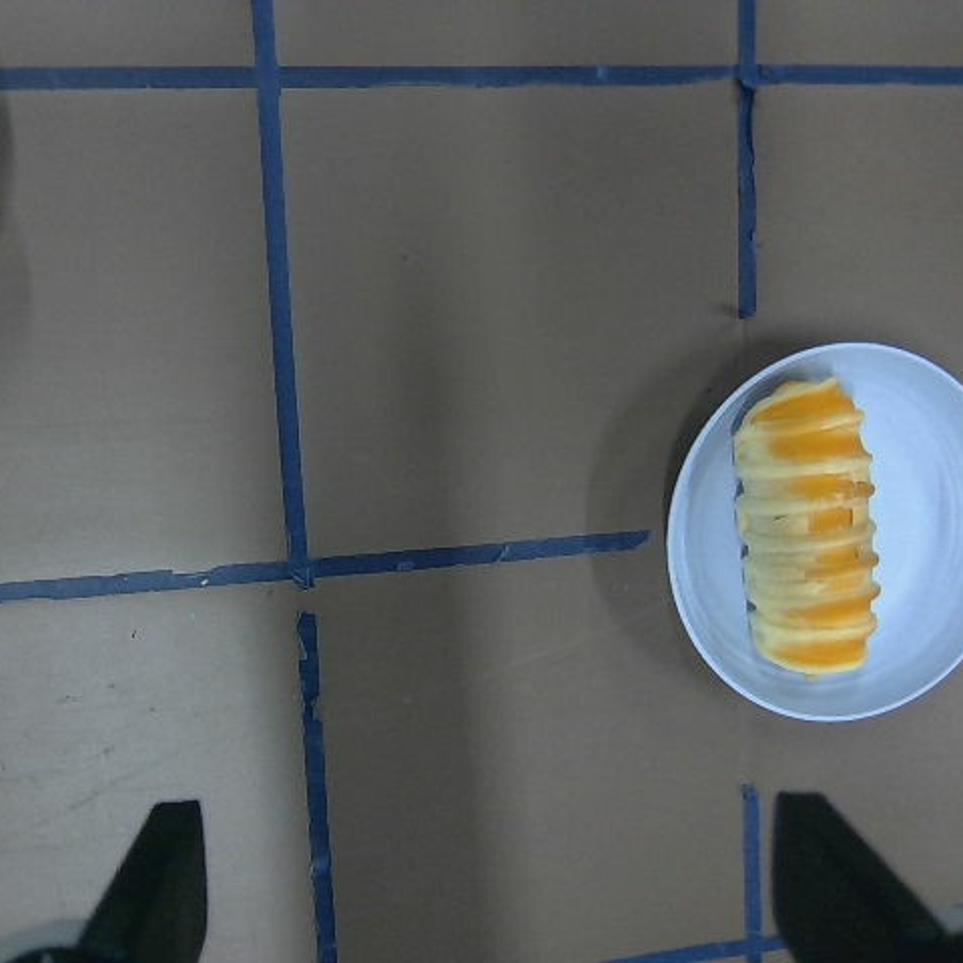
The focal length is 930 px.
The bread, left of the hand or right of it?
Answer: Right.
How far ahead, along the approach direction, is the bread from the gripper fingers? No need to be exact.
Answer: 30 centimetres.
